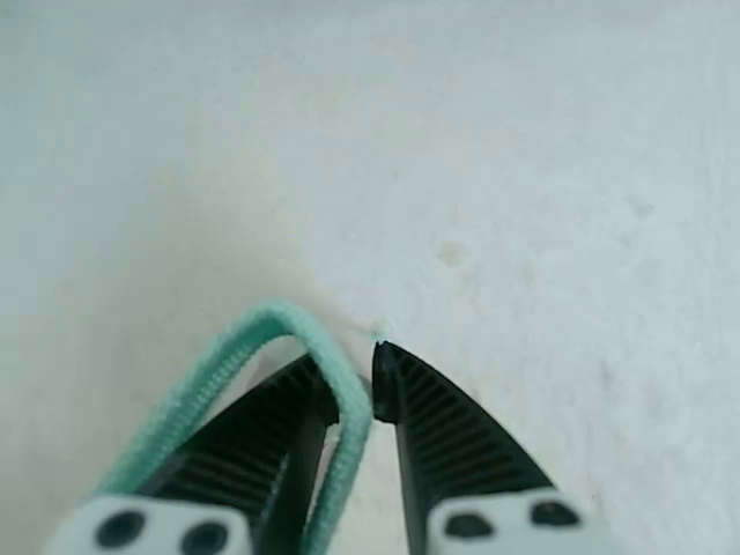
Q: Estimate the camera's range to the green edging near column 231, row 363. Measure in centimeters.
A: about 27.0 cm
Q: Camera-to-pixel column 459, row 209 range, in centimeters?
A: about 29.1 cm
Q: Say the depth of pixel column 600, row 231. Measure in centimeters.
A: about 28.2 cm
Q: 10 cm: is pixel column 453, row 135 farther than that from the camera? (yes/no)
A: yes
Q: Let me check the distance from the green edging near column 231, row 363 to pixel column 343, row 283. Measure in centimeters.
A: about 7.3 cm
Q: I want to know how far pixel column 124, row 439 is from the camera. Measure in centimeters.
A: about 28.4 cm
